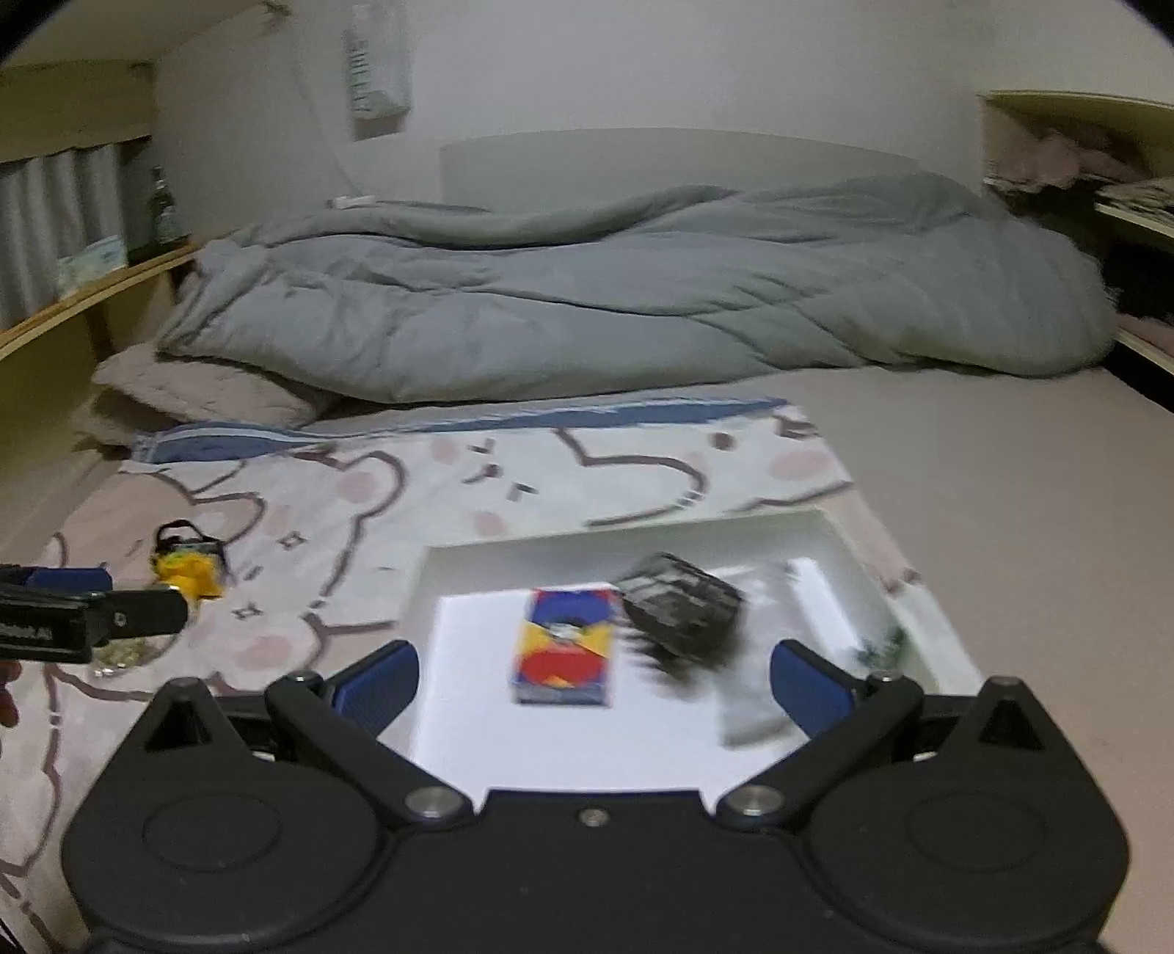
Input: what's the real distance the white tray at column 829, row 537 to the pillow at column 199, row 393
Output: approx 33.0 in
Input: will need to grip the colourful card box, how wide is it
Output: Around 2.5 in, I'd say.
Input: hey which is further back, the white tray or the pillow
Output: The pillow sits farther back.
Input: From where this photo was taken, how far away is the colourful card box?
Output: Estimated at 13.5 in.
